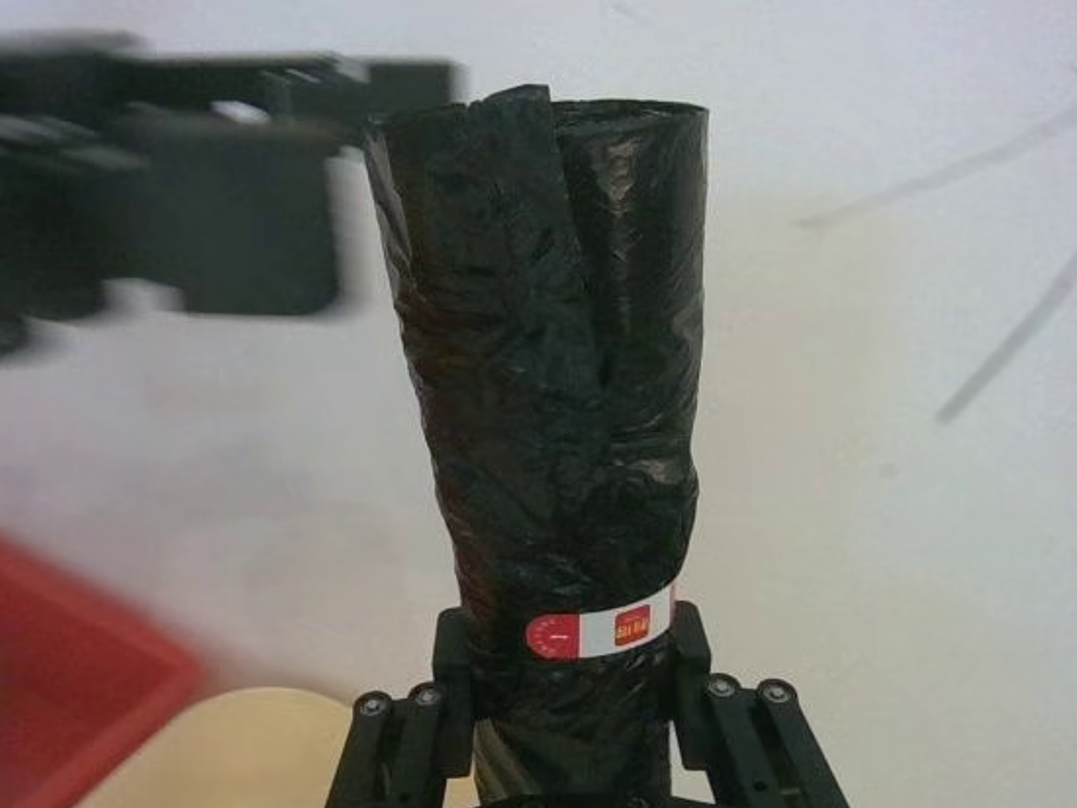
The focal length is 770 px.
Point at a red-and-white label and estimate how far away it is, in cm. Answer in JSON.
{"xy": [561, 636], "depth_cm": 13.9}
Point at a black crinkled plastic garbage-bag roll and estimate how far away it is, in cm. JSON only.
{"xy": [543, 222], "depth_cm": 10.1}
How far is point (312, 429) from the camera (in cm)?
32.6
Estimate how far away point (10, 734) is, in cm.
35.4
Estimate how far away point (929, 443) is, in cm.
27.1
